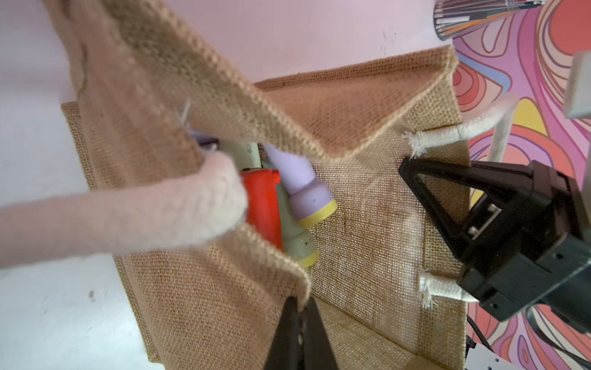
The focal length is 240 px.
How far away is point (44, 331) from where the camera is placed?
0.700ft

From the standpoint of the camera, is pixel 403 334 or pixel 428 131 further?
pixel 403 334

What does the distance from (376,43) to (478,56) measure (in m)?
0.390

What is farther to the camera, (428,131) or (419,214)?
(419,214)

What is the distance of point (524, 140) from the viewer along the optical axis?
0.569 metres

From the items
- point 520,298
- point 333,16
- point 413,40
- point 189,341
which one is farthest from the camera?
point 413,40

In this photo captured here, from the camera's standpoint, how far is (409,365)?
220mm

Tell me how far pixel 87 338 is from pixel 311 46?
412mm

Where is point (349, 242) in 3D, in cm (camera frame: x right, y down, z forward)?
(5.9, 5.8, 26.0)

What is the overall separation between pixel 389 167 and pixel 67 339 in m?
0.332

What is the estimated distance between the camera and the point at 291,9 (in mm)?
323

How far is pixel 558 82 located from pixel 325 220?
643 millimetres

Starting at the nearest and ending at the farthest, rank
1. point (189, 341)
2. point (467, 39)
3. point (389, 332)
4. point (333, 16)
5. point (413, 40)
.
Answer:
point (189, 341), point (389, 332), point (333, 16), point (413, 40), point (467, 39)

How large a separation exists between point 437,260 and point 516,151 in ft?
1.917

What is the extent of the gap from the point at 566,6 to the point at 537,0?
13.5cm

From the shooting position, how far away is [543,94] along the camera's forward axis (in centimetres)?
53.2

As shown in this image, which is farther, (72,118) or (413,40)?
(413,40)

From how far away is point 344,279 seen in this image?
264 millimetres

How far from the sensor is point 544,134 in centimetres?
54.1

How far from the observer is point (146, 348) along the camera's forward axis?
0.256 meters

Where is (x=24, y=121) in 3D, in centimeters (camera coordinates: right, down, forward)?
(-22.1, -4.9, 19.3)

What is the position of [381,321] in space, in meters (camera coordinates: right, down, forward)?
(0.086, 0.127, 0.241)

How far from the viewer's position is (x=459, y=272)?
202 mm
